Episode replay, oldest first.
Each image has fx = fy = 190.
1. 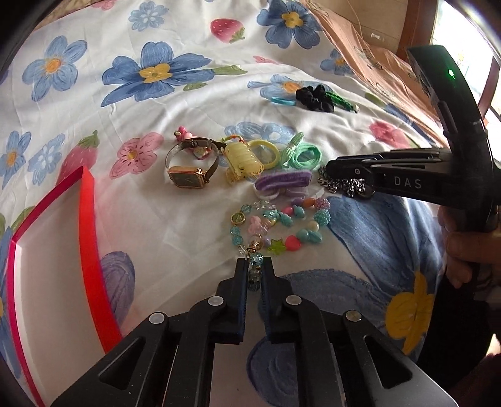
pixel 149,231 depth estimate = 13 centimetres.
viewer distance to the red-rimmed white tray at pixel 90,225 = 12 centimetres.
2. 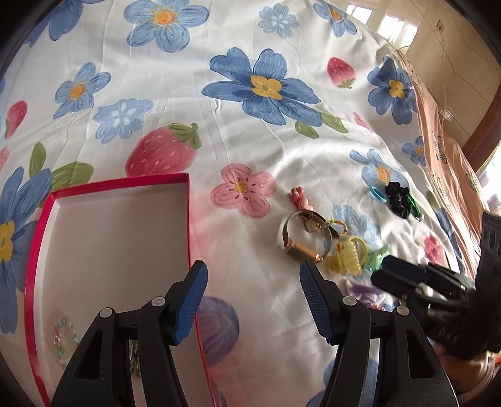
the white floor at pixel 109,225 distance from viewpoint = 16 centimetres.
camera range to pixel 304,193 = 23 centimetres.
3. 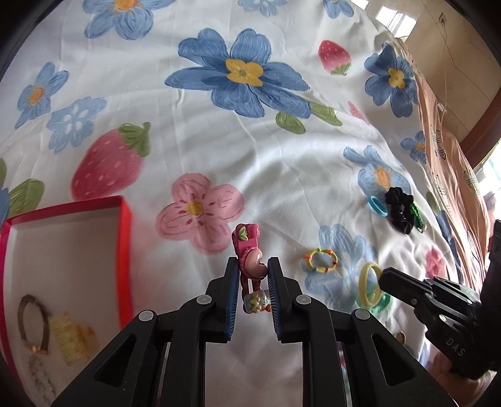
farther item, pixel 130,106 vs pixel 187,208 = Pixel 130,106.
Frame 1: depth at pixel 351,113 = 22 centimetres.
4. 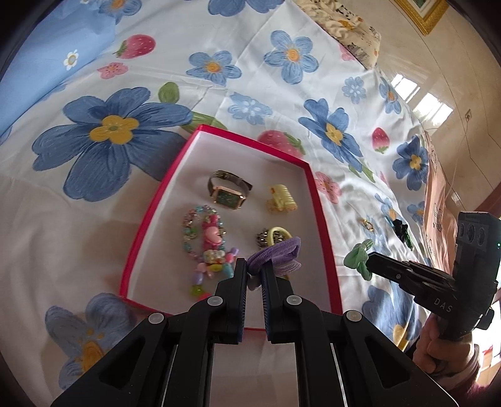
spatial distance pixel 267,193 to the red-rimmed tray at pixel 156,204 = 16 centimetres.
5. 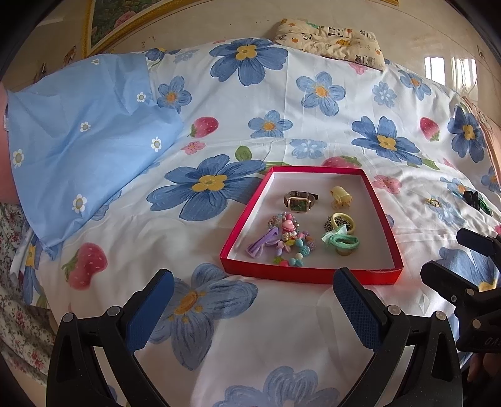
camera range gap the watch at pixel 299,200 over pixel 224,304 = 16 centimetres.
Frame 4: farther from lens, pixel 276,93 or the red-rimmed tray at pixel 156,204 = Pixel 276,93.
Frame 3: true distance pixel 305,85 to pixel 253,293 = 37 centimetres.
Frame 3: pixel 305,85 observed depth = 30 centimetres.
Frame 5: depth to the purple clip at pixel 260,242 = 27 centimetres.
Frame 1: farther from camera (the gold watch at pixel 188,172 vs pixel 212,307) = The gold watch at pixel 188,172.
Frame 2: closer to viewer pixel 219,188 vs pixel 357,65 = Pixel 219,188.
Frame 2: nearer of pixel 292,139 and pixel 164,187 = Pixel 164,187.
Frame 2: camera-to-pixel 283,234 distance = 20 centimetres.
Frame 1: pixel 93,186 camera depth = 16 centimetres.
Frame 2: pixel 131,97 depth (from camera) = 25 centimetres.
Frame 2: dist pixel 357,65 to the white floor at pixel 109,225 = 69 centimetres.
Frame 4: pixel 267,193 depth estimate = 28 centimetres.
